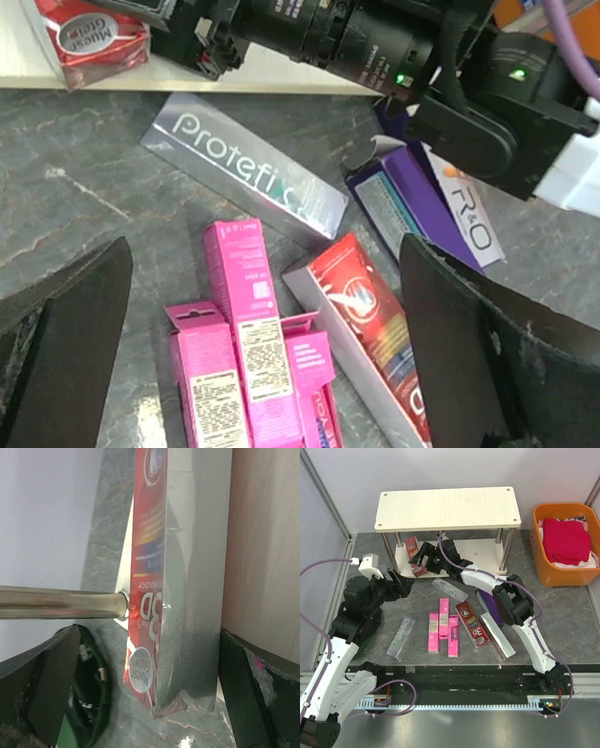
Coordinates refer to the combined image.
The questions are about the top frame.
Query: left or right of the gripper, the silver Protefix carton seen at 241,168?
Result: left
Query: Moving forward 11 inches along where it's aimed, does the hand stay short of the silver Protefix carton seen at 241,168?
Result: No
